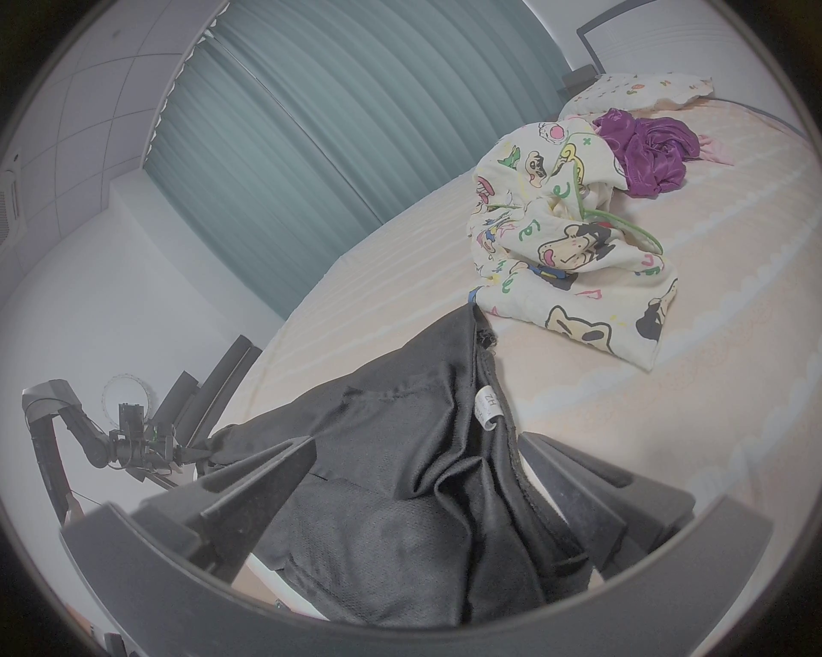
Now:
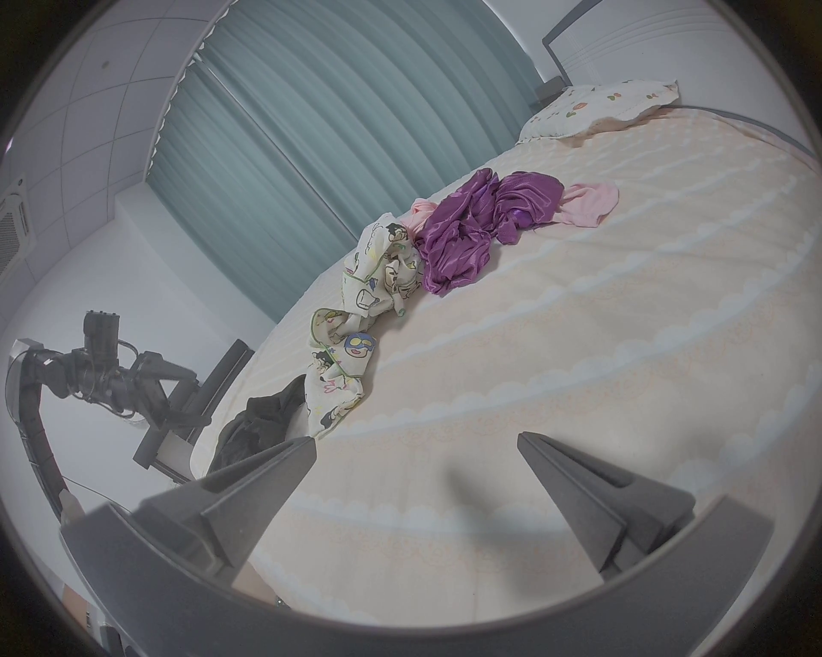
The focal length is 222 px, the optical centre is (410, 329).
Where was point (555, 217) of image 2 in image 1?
[701, 154]
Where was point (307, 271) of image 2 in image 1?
[320, 258]
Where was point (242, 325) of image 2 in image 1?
[245, 319]
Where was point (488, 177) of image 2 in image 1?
[628, 114]
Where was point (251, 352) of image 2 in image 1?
[256, 348]
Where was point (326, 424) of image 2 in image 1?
[658, 334]
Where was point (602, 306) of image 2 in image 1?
out of view
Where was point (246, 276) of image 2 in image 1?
[250, 266]
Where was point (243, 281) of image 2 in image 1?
[247, 272]
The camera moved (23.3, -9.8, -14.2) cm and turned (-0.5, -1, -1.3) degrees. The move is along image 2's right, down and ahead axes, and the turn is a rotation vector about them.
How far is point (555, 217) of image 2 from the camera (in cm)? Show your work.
In image 1: (701, 154)
Lens distortion: too large to triangulate
Estimated depth: about 22.3 cm
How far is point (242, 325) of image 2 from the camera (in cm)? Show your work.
In image 1: (245, 319)
Lens distortion: too large to triangulate
Estimated depth: about 215.5 cm
